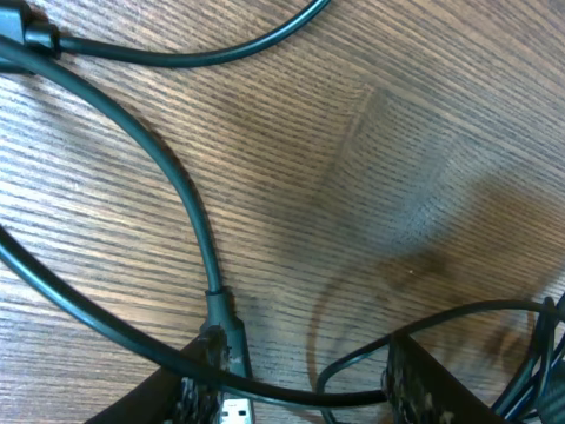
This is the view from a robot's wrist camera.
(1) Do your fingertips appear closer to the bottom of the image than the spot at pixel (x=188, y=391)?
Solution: No.
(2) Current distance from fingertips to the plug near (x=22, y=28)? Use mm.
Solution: Roughly 96 millimetres.
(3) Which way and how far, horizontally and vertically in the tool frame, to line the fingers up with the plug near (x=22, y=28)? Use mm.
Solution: 61 millimetres left / 72 millimetres up.
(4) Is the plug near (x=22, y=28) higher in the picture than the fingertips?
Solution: Yes.
